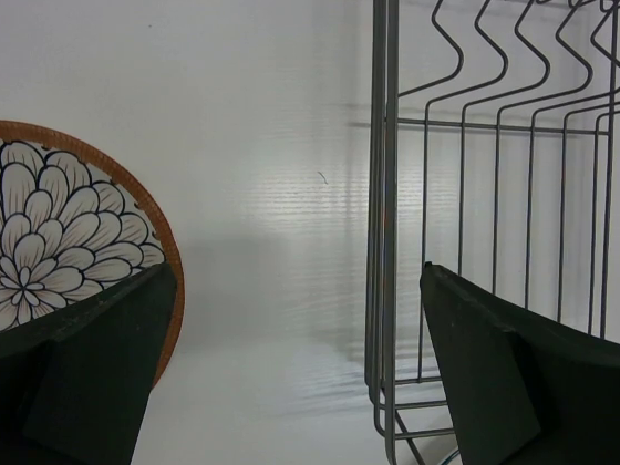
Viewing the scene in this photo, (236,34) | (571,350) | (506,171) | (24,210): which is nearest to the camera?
(571,350)

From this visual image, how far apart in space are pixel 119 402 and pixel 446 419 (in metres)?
0.315

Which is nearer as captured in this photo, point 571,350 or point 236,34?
point 571,350

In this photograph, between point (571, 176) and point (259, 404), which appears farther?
point (571, 176)

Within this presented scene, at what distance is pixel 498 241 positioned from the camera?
1.153 feet

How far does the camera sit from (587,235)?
370 millimetres

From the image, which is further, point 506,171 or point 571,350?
point 506,171

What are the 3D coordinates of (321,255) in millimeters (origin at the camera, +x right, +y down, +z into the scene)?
(9, 17, 323)

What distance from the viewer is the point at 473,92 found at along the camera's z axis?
33.8 cm

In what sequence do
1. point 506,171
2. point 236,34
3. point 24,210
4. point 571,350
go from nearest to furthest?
point 571,350, point 24,210, point 236,34, point 506,171

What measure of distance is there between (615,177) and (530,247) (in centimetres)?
10.5

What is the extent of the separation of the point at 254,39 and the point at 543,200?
265 mm

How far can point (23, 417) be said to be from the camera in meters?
0.072

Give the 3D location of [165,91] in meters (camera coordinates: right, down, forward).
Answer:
(-0.098, -0.096, 0.293)

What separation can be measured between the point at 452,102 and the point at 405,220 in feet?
0.329

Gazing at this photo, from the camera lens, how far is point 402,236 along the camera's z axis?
33.3cm

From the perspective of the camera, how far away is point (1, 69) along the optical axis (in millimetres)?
272

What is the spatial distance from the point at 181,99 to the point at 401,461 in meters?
0.323

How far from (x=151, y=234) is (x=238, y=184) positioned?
6.9cm

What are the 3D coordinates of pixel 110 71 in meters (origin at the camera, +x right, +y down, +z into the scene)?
(-0.133, -0.107, 0.285)

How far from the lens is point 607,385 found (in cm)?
5.5

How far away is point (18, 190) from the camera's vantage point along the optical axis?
26.7 centimetres

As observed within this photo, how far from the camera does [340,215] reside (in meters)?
0.324
